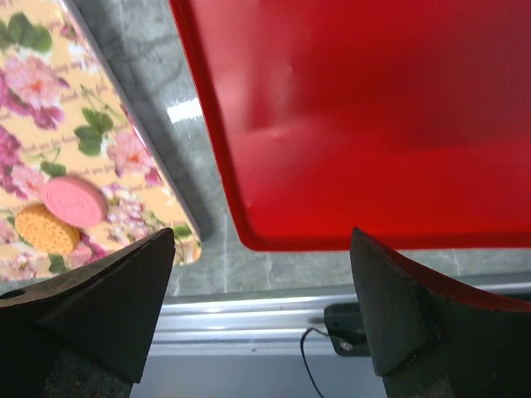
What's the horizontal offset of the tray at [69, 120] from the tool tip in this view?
5 in left
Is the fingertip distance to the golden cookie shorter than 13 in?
yep
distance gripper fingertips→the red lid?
3 in
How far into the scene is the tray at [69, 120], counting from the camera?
8 in
